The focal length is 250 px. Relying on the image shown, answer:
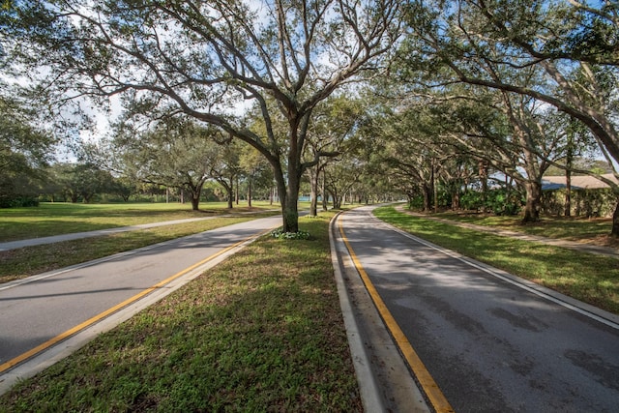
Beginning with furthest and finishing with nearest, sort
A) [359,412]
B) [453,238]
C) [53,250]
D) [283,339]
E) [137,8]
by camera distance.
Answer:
1. [453,238]
2. [53,250]
3. [137,8]
4. [283,339]
5. [359,412]

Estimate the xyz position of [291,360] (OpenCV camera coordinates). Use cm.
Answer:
(-19, 166, 273)

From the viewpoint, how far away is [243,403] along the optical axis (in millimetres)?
2141

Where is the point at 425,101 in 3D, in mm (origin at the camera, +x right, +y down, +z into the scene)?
(6315, -5760, 13789)

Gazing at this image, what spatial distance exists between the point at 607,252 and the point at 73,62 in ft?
58.7

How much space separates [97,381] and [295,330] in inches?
81.4

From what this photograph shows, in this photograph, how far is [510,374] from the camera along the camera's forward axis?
266 cm

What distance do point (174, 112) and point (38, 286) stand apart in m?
6.49

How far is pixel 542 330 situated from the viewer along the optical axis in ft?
11.6

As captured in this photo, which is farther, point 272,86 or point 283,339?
point 272,86

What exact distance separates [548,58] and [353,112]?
9.92m

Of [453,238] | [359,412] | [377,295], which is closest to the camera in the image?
[359,412]

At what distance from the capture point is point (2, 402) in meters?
2.15

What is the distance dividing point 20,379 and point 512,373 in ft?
16.2

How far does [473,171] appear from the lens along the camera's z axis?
30.4 metres

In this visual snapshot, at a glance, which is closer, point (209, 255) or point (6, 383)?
point (6, 383)

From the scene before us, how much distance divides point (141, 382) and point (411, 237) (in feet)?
38.1

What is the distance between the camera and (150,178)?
2770 cm

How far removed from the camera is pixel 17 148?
69.5 ft

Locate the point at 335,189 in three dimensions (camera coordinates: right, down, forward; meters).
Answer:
(4.66, -3.17, 45.91)

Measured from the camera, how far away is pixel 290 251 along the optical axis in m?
7.82

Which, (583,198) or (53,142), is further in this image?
(583,198)

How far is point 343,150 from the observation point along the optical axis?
16609mm
